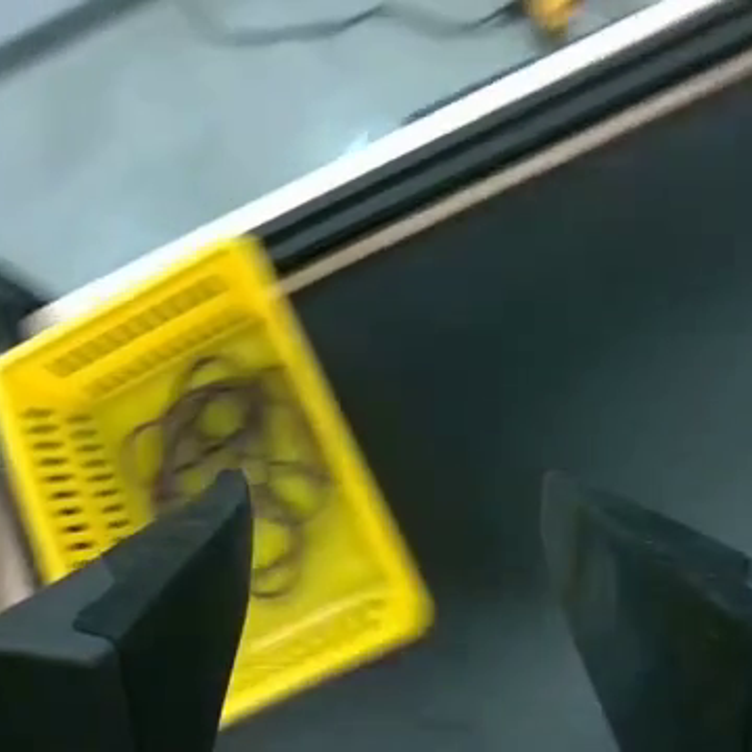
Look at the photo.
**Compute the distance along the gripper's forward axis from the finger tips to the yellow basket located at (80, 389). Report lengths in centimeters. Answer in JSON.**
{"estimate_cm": 16.0}

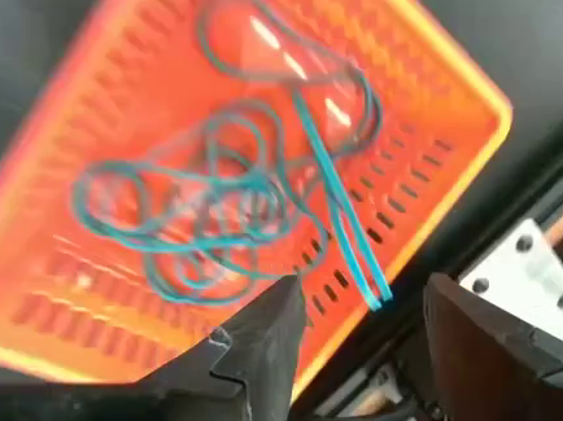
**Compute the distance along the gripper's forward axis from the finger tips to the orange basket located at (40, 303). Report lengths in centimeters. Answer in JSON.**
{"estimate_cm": 2.5}

